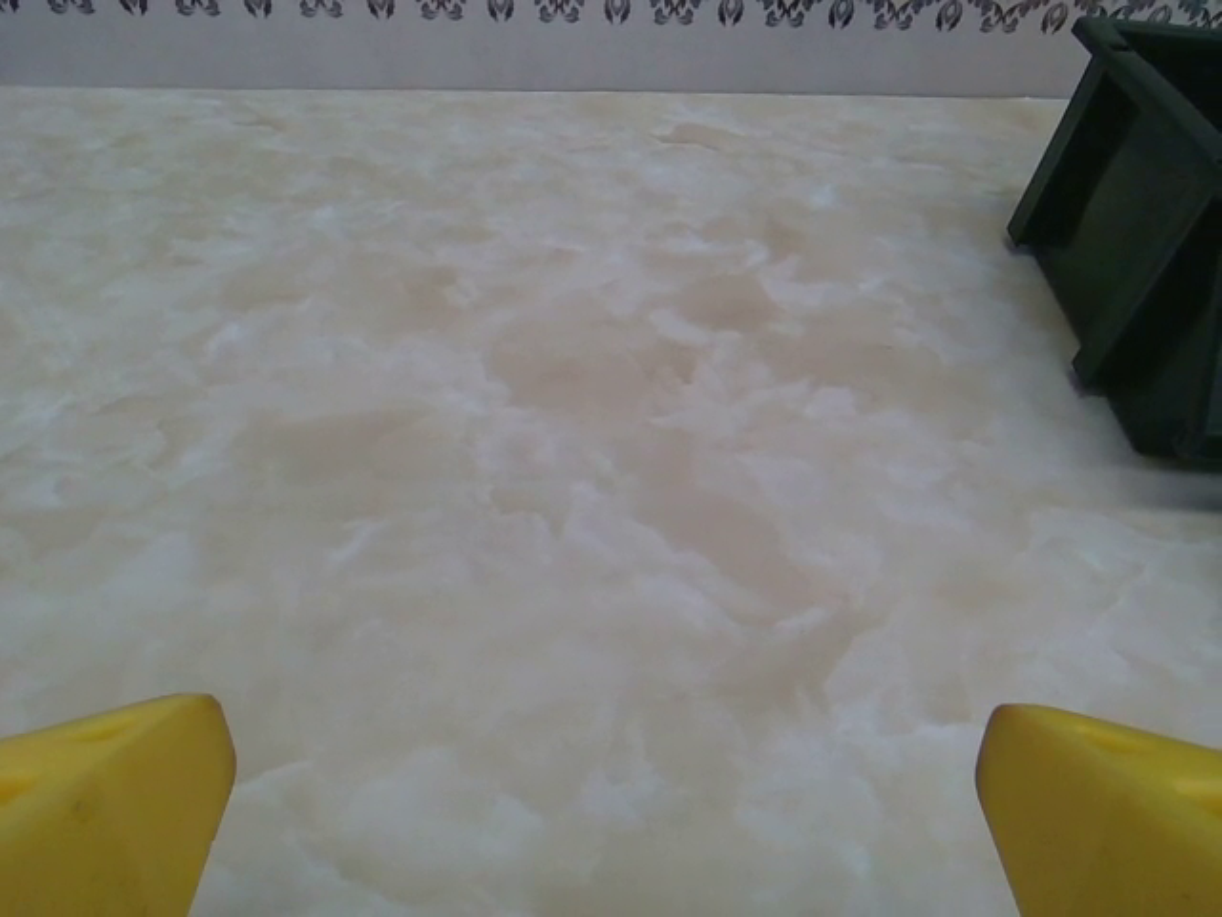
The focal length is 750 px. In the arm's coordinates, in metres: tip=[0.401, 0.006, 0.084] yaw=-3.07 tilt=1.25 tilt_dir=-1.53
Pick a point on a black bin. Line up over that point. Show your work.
Black bin: pixel (1117, 214)
Going straight down, the gripper lands at: (578, 904)
Error right in the image: about 0.178 m
Error up in the image: about 0.199 m
Image right, in the arm's axes = (cos(yaw), sin(yaw)) = (cos(-3.07), sin(-3.07)) = (-0.997, -0.072)
Image up, in the arm's axes = (-sin(yaw), cos(yaw)) = (0.072, -0.997)
Move = error right * image right + error up * image up = 0.178 * (-0.997, -0.072) + 0.199 * (0.072, -0.997) = (-0.163, -0.211) m
New position = tip + move = (0.401, 0.006) + (-0.163, -0.211) = (0.238, -0.205) m
Length of the move = sqrt((-0.163)^2 + (-0.211)^2) = 0.267 m
Lined up already (within 0.02 m)? 0.267 >= 0.02, so no
